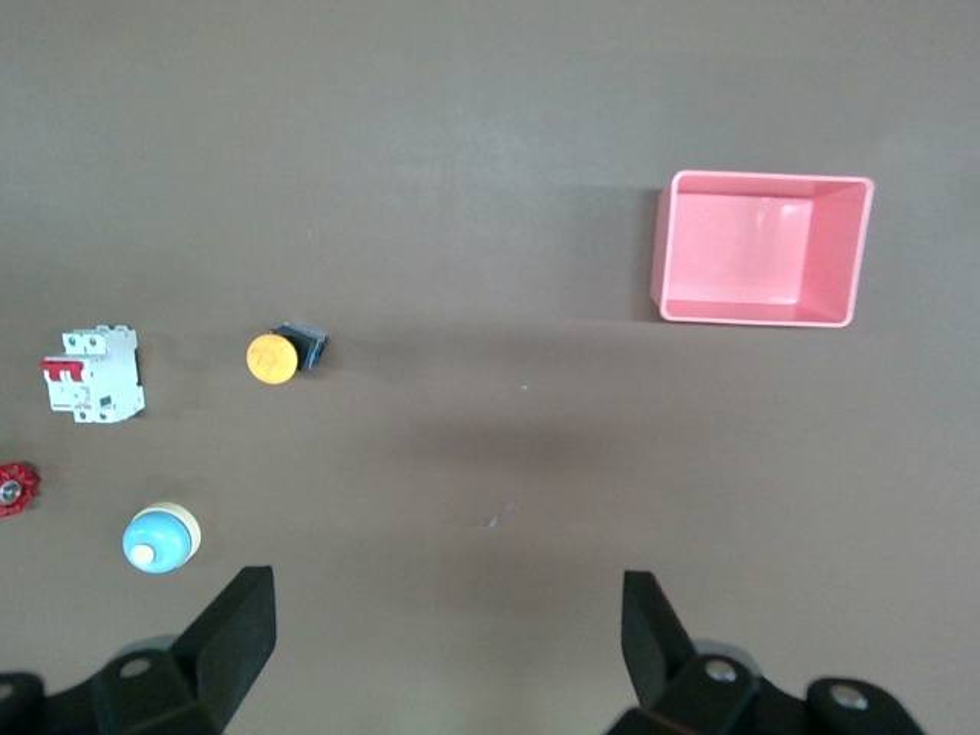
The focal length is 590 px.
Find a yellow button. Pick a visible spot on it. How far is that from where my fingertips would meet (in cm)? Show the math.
Where the fingertips would meet: pixel (454, 585), depth ≈ 16.4 cm
Yellow button: pixel (273, 359), depth ≈ 45.5 cm
Ahead = object depth - fingertip depth = 45.5 - 16.4 = 29.1 cm
Right of the fingertips ≈ -15.9 cm
Down from the fingertips ≈ -6.8 cm
Distance = √(ahead² + right² + down²) = √(29.1² + (-15.9)² + (-6.8)²) = 33.9 cm
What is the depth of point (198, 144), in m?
0.495
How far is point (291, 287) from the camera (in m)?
0.519
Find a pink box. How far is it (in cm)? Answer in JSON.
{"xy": [754, 248], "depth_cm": 50.2}
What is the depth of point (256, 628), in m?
0.139
